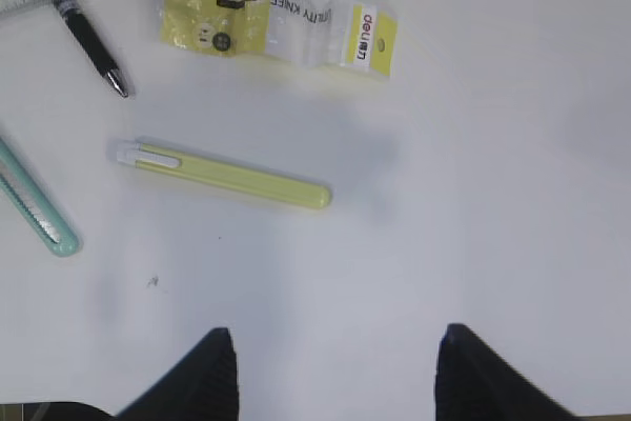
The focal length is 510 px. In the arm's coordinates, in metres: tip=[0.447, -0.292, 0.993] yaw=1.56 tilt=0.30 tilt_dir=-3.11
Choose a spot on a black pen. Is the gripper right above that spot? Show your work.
Black pen: pixel (85, 36)
Where the gripper would land: (331, 231)
Offset right in the image ≈ -0.145 m
Offset up in the image ≈ 0.115 m
Image right, in the arm's axes = (cos(yaw), sin(yaw)) = (cos(1.56), sin(1.56)) = (0.011, 1.000)
Image up, in the arm's axes = (-sin(yaw), cos(yaw)) = (-1.000, 0.011)
Move = offset right × image right + offset up × image up = -0.145 × (0.011, 1.000) + 0.115 × (-1.000, 0.011) = (-0.117, -0.144) m
Target = tip + move = (0.447, -0.292) + (-0.117, -0.144) = (0.330, -0.436) m
Length of the move = √((-0.117)² + (-0.144)²) = 0.186 m
Lined up (within 0.02 m)? 0.186 ≥ 0.02, so no
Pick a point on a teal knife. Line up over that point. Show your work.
Teal knife: pixel (22, 189)
Where the gripper would land: (331, 231)
Offset right in the image ≈ -0.185 m
Offset up in the image ≈ 0.026 m
Image right, in the arm's axes = (cos(yaw), sin(yaw)) = (cos(1.56), sin(1.56)) = (0.011, 1.000)
Image up, in the arm's axes = (-sin(yaw), cos(yaw)) = (-1.000, 0.011)
Move = offset right × image right + offset up × image up = -0.185 × (0.011, 1.000) + 0.026 × (-1.000, 0.011) = (-0.028, -0.185) m
Target = tip + move = (0.447, -0.292) + (-0.028, -0.185) = (0.419, -0.477) m
Length of the move = √((-0.028)² + (-0.185)²) = 0.187 m
Lined up to begin with (within 0.02 m)? 0.187 ≥ 0.02, so no
